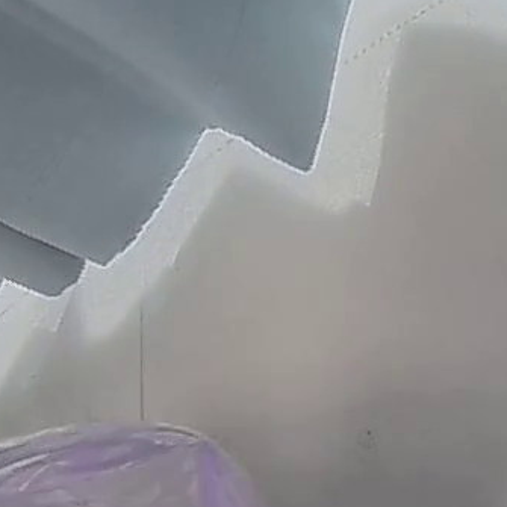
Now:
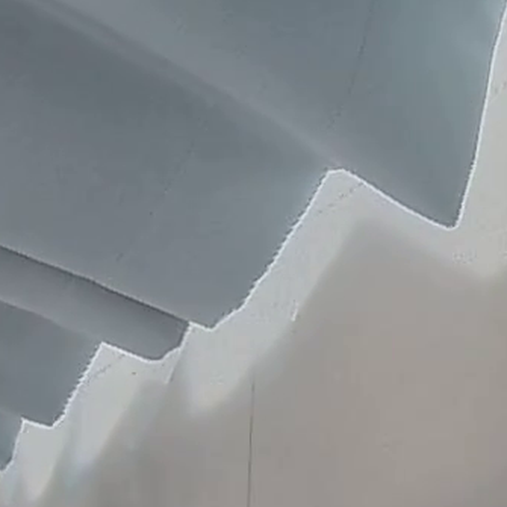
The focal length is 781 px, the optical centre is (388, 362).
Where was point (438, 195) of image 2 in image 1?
[296, 147]
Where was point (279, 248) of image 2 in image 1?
[163, 195]
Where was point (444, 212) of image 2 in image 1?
[301, 160]
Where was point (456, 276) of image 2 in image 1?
[310, 212]
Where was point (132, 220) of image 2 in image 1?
[39, 169]
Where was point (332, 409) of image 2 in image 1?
[210, 326]
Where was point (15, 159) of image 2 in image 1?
out of view
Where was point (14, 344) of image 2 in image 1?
out of view
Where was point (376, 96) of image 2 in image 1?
[247, 66]
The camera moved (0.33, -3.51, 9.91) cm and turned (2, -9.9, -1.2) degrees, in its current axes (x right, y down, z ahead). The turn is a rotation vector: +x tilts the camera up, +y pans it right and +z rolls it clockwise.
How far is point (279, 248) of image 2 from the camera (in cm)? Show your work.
Same point in image 1: (163, 195)
Lens distortion: too large to triangulate
Depth by eye ≈ 49.8 cm
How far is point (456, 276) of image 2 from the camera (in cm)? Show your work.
Same point in image 1: (310, 212)
Lens distortion: small
Corrected for the turn = (310, 212) rotated by (-2, 9.9, 1.2) degrees = (448, 240)
Shift in y = 240 - 276 = -36 px
Pixels from centre = 240 - 362 = -122 px
Depth = (focal length · move down - pixels from centre · move ahead) / shift = (781 · (-3.51) - (-122) · 9.91) / (-36) = (-2741.31 - (-1209.02)) / (-36) = -1532.29 / (-36) = 42.6 cm
